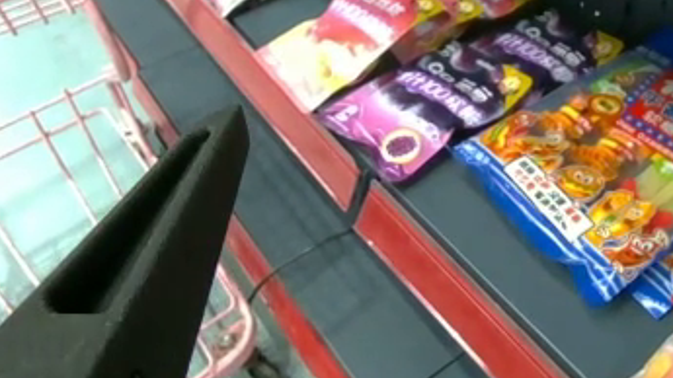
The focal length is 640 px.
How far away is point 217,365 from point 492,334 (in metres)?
0.541

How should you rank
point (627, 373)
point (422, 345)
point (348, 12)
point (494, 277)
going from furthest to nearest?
1. point (422, 345)
2. point (348, 12)
3. point (494, 277)
4. point (627, 373)

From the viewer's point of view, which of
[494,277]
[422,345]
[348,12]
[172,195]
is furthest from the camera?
[422,345]

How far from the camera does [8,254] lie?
119.7 cm

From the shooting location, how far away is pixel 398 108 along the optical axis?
0.532 meters

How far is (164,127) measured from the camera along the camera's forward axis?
113.6 cm

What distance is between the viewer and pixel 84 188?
1.278 meters

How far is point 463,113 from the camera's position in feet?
1.701

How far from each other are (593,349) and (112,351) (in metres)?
0.365

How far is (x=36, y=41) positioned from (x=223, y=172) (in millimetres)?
1784

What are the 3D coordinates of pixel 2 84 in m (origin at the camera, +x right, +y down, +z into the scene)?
(-0.751, -0.243, 1.607)

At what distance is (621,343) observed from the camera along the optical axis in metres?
0.383

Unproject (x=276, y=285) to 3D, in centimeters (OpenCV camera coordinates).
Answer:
(-8.0, 13.9, 96.1)

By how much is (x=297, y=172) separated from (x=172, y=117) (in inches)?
8.91

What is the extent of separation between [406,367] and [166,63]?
70.3cm

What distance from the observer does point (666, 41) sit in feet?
1.671

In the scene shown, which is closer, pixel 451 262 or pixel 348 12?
pixel 451 262

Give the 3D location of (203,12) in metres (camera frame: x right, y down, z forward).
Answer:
(-0.140, -0.192, 0.722)

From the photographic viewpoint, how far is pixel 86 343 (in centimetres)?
8.1

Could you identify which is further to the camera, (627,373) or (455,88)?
(455,88)

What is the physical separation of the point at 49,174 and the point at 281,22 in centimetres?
81.2

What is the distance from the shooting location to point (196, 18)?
0.746 metres

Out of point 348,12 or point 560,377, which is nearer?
point 560,377
